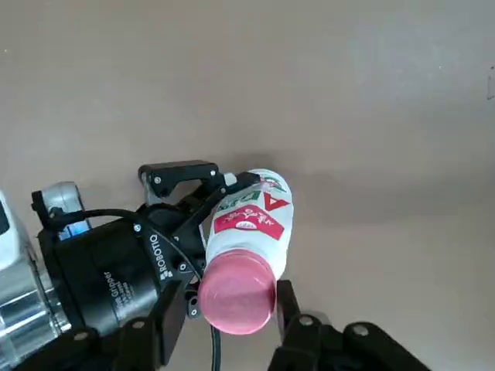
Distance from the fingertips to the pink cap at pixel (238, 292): 8 mm.
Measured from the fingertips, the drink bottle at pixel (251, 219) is 51 mm away.
